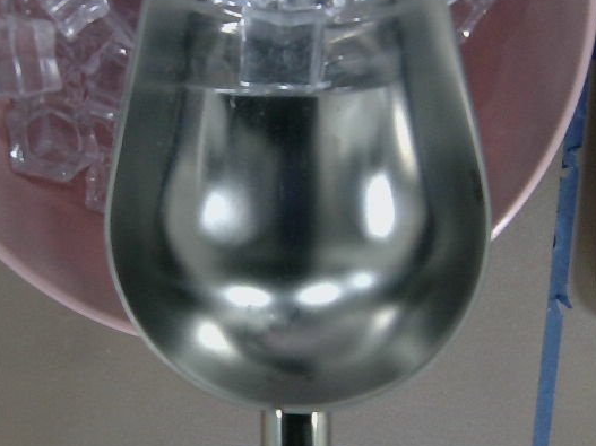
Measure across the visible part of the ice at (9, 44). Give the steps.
Physical span ≈ 2.7 cm
Edges: (4, 15), (20, 97)
Apparent span = √((20 - 4)² + (97 - 15)²) = 84 px
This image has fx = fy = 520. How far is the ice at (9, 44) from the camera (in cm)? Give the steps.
Distance = focal length · physical span / apparent span = 520 · 2.7 / 84 = 16.7 cm
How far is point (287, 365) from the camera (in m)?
0.13
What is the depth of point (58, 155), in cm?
18.5
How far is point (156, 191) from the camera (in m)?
0.14
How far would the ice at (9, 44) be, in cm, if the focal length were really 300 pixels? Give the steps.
Distance = focal length · physical span / apparent span = 300 · 2.7 / 84 = 9.6 cm
